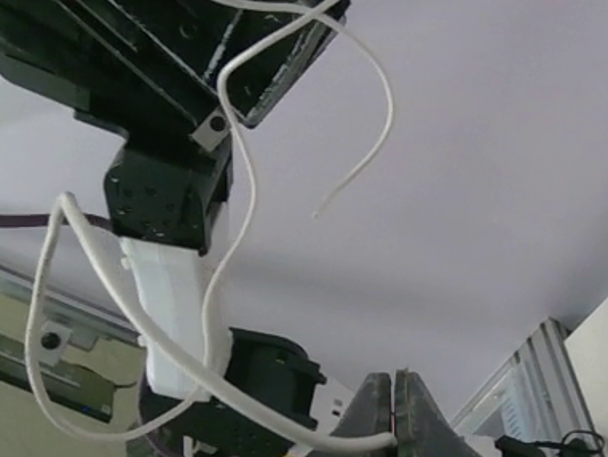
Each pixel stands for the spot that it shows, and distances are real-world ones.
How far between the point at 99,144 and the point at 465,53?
0.425 metres

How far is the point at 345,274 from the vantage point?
35.45 inches

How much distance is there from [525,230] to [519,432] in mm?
261

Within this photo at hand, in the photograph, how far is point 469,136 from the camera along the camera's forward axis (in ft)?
2.593

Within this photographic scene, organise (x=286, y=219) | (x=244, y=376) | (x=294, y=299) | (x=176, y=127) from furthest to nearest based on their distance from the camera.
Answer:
(x=294, y=299) > (x=286, y=219) > (x=244, y=376) > (x=176, y=127)

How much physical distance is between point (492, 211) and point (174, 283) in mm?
494

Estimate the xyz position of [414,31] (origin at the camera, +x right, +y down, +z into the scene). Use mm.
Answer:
(119, -206, 738)

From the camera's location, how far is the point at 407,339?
94.9 centimetres

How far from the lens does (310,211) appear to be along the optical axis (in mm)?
860

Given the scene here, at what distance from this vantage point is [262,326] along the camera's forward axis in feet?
3.146

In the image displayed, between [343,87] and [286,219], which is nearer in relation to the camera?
[343,87]

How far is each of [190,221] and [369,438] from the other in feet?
1.073

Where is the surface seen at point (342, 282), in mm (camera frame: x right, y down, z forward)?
(53, 71, 907)

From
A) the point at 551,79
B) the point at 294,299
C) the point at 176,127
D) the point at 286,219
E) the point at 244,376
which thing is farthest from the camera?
the point at 294,299

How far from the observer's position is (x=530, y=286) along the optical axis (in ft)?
2.911

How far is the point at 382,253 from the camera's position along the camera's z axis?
2.891 feet

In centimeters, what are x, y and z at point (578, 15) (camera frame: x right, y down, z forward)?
(28.8, -22.3, 71.1)

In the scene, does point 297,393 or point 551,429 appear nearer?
point 297,393

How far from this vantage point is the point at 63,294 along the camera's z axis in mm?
940

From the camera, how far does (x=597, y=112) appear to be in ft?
2.493

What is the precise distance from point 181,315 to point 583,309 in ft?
2.048

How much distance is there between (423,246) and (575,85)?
0.265 m
